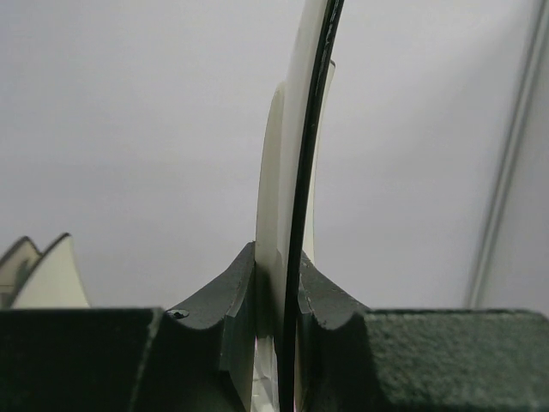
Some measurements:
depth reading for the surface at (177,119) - 555 millimeters
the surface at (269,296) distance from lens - 115 millimeters
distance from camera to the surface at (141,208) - 575 millimeters
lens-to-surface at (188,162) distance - 582 millimeters
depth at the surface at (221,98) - 567 millimeters
